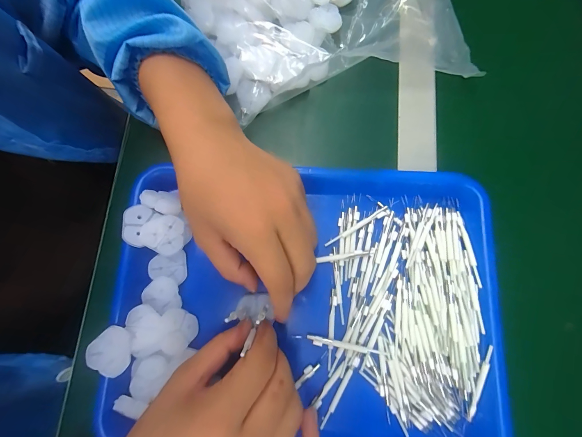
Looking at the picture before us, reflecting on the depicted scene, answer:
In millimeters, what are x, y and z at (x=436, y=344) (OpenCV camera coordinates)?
(124, 107, 230)

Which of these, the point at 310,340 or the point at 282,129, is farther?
the point at 282,129

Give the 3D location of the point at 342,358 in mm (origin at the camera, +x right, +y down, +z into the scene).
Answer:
(46, 127, 245)

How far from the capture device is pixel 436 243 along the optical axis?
25.2 cm

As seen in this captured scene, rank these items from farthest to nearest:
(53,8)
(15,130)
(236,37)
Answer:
(236,37) → (53,8) → (15,130)

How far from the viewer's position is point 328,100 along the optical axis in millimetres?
310

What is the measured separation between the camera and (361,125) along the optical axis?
1.040 ft

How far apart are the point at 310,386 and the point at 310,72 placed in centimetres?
31.3

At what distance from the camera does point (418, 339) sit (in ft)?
0.77

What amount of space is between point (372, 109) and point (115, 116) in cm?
29.7

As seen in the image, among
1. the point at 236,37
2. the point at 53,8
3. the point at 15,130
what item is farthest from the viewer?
the point at 236,37

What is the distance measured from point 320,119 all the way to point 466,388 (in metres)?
0.29

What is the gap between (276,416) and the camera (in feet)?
0.58

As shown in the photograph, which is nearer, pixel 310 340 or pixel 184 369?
pixel 184 369

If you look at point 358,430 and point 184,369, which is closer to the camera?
point 184,369

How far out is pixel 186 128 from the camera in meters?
0.20

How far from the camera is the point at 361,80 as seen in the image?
0.29m

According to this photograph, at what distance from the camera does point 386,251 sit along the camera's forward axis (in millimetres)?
258

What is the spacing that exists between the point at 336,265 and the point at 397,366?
100 millimetres

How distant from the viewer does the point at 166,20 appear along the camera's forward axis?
0.21 m

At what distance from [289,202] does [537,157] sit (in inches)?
44.32

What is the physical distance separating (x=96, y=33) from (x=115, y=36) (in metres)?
0.01

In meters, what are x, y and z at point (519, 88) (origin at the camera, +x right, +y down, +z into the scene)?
(0.698, -0.396, 0.826)
